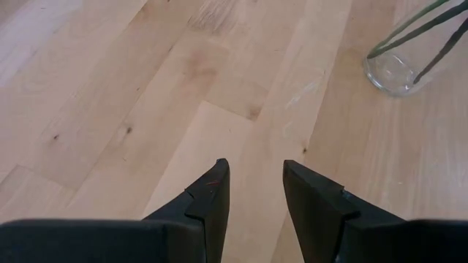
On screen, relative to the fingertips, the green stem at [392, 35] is higher.
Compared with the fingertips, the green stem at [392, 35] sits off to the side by 15.5 cm right.
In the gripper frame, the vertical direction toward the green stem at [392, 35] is up.
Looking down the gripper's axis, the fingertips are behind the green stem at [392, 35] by 17.3 cm.
